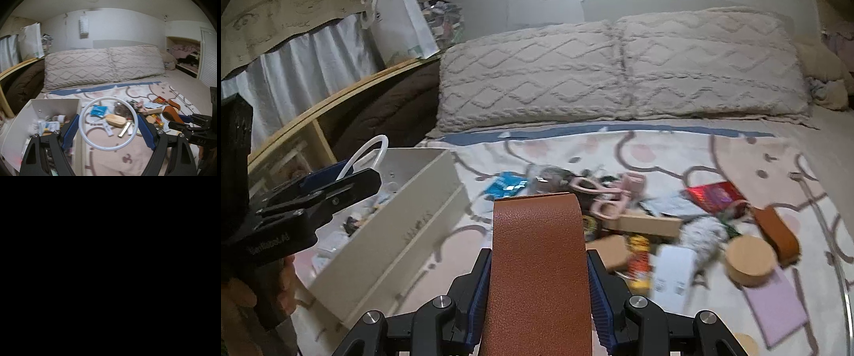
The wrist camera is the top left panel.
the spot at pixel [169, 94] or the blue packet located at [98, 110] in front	the blue packet located at [98, 110]
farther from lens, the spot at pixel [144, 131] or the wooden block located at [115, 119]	the wooden block located at [115, 119]
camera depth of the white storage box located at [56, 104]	11.7 inches
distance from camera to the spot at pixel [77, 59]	26.0 inches
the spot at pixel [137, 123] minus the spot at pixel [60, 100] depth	-7.6 inches
